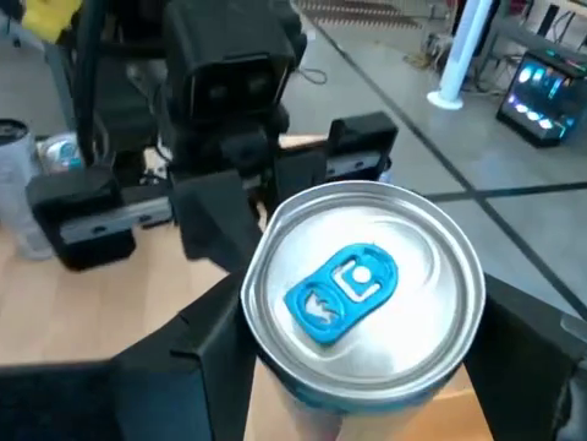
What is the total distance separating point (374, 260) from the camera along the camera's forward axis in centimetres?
8.7

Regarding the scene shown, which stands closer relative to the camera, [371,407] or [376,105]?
[371,407]

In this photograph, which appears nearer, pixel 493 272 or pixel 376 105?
pixel 493 272

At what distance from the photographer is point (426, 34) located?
4336 millimetres

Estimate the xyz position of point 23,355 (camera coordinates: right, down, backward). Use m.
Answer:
(-0.260, 0.131, -0.403)

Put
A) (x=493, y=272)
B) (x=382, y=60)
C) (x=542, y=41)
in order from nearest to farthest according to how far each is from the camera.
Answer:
1. (x=493, y=272)
2. (x=542, y=41)
3. (x=382, y=60)

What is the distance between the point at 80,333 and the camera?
1.393ft

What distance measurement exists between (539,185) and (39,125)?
2.930 m

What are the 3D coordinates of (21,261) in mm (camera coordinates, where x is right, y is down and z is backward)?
(-320, 48, -490)

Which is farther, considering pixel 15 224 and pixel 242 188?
pixel 15 224

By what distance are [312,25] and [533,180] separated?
2987 millimetres

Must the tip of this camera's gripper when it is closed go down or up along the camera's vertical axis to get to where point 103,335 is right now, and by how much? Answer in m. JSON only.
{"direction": "down", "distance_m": 0.100}

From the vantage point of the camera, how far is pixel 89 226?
7.03 inches

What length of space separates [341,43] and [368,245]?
14.008ft

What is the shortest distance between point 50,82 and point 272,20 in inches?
119.23

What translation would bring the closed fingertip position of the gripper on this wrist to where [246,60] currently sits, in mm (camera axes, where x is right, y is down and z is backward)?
(-38, -82, -52)

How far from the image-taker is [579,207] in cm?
219.3

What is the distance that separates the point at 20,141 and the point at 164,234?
190 mm

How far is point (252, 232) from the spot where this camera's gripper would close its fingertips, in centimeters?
7.5

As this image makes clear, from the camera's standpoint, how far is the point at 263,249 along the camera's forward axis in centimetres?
9.1

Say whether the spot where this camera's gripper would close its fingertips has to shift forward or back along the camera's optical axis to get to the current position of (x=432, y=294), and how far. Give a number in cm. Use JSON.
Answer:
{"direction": "back", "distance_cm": 2.6}

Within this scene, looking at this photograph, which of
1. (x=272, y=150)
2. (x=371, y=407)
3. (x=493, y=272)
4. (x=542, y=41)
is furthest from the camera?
(x=542, y=41)

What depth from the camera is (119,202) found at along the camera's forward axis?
0.595 feet

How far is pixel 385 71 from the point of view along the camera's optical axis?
3.477 metres

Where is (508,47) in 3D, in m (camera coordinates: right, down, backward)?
(1.899, -1.530, -3.330)

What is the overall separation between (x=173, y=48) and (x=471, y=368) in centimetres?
15.9

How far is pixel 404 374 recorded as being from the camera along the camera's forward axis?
0.076 meters
